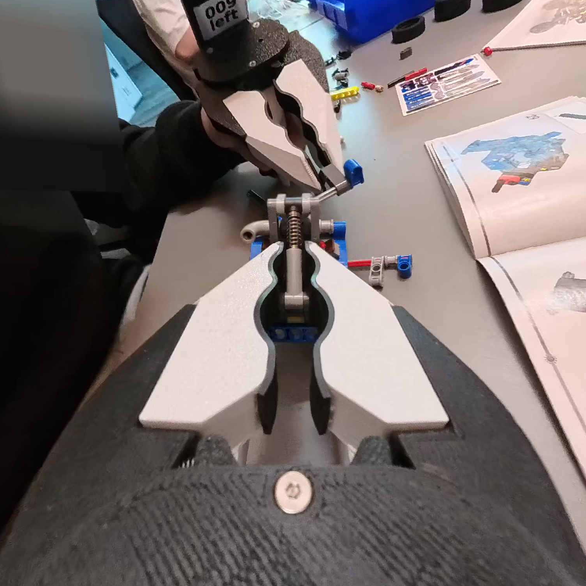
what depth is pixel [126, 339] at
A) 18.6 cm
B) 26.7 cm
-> B)
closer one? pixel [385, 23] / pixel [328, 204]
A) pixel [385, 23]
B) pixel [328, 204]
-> B)
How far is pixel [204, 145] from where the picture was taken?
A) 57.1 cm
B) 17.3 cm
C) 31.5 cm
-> C)
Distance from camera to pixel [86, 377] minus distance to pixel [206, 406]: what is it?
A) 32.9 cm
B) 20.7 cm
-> B)
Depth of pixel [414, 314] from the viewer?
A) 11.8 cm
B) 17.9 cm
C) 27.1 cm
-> B)
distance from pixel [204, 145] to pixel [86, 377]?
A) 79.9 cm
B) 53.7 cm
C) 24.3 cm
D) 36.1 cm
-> C)
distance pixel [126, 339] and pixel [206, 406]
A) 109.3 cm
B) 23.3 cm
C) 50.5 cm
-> B)
